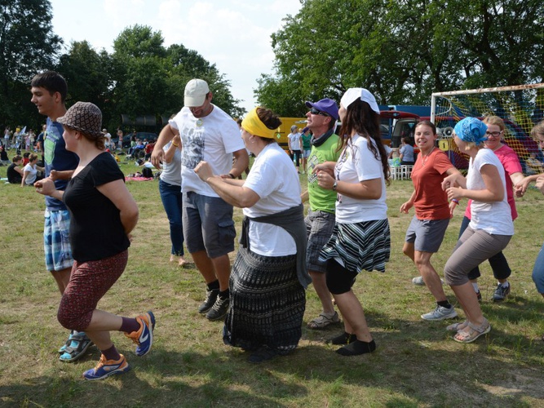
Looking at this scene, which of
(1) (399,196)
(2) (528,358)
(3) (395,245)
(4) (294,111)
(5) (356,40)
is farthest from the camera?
(4) (294,111)

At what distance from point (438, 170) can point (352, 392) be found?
7.39 feet

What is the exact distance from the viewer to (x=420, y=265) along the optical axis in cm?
464

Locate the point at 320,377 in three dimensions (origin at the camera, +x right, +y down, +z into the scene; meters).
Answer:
(0.34, 1.21, 3.48)

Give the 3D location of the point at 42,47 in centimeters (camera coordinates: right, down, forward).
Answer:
(-1978, -1343, 4263)

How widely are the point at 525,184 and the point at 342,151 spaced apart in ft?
5.21

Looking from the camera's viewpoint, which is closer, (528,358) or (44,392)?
(44,392)

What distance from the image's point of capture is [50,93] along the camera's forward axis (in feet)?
12.2

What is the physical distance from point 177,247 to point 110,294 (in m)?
1.51

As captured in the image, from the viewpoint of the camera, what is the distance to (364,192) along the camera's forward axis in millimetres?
3469

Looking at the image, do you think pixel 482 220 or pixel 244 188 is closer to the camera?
pixel 244 188

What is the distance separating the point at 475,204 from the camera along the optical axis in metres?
4.15

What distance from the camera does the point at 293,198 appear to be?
3534 millimetres

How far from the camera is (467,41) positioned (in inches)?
953

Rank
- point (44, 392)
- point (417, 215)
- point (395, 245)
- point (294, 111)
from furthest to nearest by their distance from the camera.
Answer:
point (294, 111), point (395, 245), point (417, 215), point (44, 392)

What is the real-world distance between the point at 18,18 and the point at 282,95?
23.5 meters

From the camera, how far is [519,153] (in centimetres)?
1337

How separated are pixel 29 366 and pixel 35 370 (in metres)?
0.09

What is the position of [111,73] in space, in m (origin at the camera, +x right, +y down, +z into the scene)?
(-15.55, -12.67, 48.08)

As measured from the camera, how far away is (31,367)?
11.8ft

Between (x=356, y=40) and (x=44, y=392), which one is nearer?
(x=44, y=392)

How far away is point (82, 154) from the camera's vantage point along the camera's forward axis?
3161 mm

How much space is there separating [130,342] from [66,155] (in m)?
1.58
